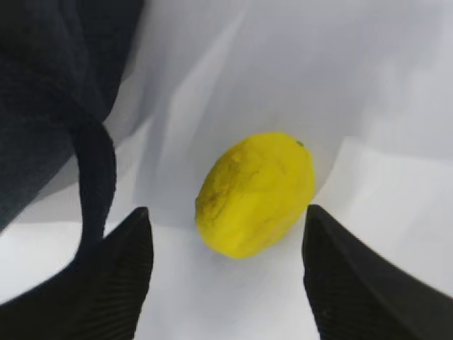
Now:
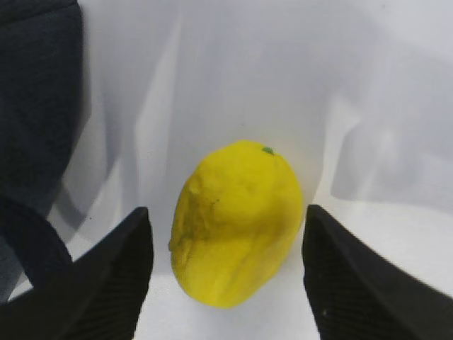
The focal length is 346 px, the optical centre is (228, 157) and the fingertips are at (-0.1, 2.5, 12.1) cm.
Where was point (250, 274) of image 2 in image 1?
[266, 235]
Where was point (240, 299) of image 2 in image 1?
[249, 254]
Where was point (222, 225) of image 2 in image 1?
[256, 192]
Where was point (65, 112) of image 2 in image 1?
[118, 66]
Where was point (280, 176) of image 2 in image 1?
[307, 165]
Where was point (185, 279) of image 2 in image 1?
[212, 229]
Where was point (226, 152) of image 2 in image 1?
[269, 137]
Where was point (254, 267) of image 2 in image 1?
[271, 230]
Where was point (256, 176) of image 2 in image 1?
[290, 161]
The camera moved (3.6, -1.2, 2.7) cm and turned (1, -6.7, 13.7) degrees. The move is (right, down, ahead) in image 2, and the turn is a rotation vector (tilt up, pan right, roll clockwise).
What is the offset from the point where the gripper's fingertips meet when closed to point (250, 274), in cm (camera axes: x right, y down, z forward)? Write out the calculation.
Same point in image 1: (266, 235)
Lens distortion: small
Corrected for the turn = (266, 235) rotated by (-1, 6.7, -13.7) degrees = (326, 227)
Disparity in x = 326 - 250 = 76 px
Pixels from centre = 326 - 228 = 98 px
Depth = (focal length × move right - pixels from centre × move ahead) / disparity = (346 × 3.6 - 98 × 2.7) / 76 = (1245.6 - 264.6) / 76 = 981 / 76 = 12.9 cm
Right of the camera = (x - centre x) × depth / focal length = (250 - 228) × 12.9 / 346 = 0.8 cm
Down from the camera = (y - centre y) × depth / focal length = (274 - 157) × 12.9 / 346 = 4.4 cm
From the fingertips = (right, down, depth) - fingertips = (0.8, 4.4, 12.9) - (-0.1, 2.5, 12.1) = (0.9, 1.9, 0.8) cm
Between the fingers? no
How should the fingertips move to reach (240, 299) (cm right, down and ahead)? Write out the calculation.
Same point in image 1: (249, 254)
Lens distortion: small
Corrected for the turn = (249, 254) rotated by (-1, 6.7, -13.7) degrees = (314, 249)
Disparity in x = 314 - 240 = 74 px
Pixels from centre = 314 - 228 = 86 px
Depth = (focal length × move right - pixels from centre × move ahead) / disparity = (346 × 3.6 - 86 × 2.7) / 74 = (1245.6 - 232.2) / 74 = 1013.4 / 74 = 13.7 cm
Right of the camera = (x - centre x) × depth / focal length = (240 - 228) × 13.7 / 346 = 0.5 cm
Down from the camera = (y - centre y) × depth / focal length = (299 - 157) × 13.7 / 346 = 5.6 cm
From the fingertips = (right, down, depth) - fingertips = (0.5, 5.6, 13.7) - (-0.1, 2.5, 12.1) = (0.6, 3.1, 1.6) cm
Between the fingers? no
